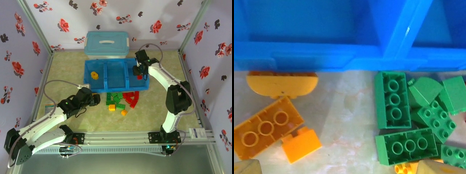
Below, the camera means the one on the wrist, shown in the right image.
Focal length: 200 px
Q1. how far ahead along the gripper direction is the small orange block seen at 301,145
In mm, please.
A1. About 63 millimeters

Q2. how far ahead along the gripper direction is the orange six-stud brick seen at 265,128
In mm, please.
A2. About 75 millimeters

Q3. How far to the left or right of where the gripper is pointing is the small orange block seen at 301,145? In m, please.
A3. 0.03 meters to the left

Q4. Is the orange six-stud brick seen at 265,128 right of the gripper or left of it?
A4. Left

